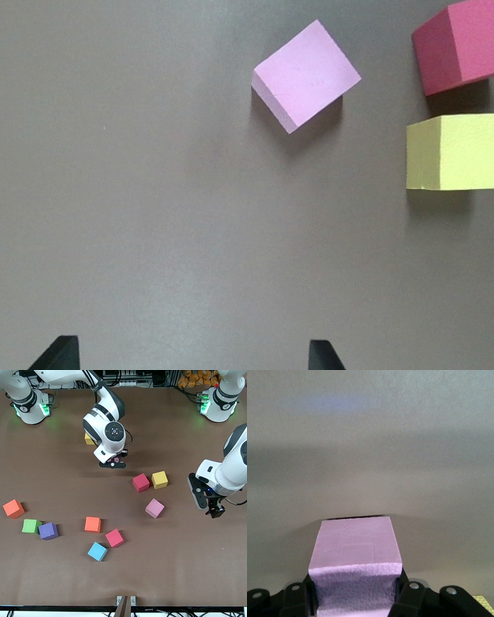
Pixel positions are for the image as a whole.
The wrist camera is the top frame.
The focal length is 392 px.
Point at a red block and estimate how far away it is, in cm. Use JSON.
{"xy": [477, 37], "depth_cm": 30.2}
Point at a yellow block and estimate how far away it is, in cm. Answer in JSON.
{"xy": [460, 150], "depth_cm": 30.7}
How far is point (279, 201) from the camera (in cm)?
38.0
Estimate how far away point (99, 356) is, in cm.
40.4
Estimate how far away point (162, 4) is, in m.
0.369
